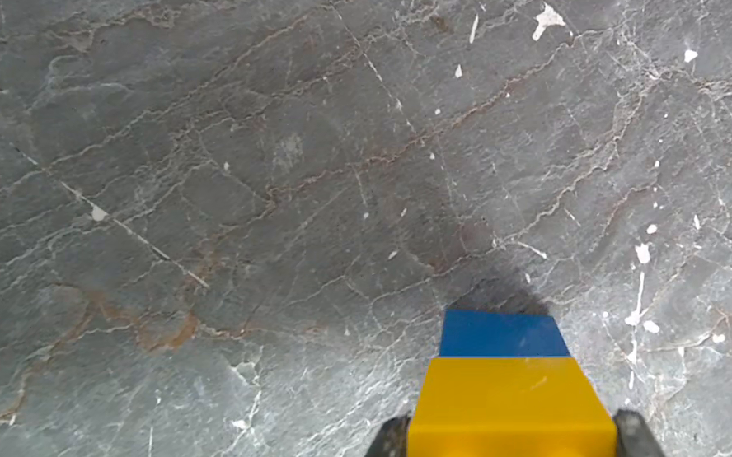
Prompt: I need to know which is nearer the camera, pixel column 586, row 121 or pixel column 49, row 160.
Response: The closer one is pixel column 586, row 121.

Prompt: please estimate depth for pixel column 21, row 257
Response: It's about 18.7 cm away.

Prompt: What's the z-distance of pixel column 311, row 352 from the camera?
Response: About 17.4 cm.

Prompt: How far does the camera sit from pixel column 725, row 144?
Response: Looks like 14.9 cm.

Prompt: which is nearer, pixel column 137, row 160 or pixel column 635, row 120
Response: Pixel column 635, row 120.

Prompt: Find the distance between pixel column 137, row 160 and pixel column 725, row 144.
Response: I get 17.5 cm.

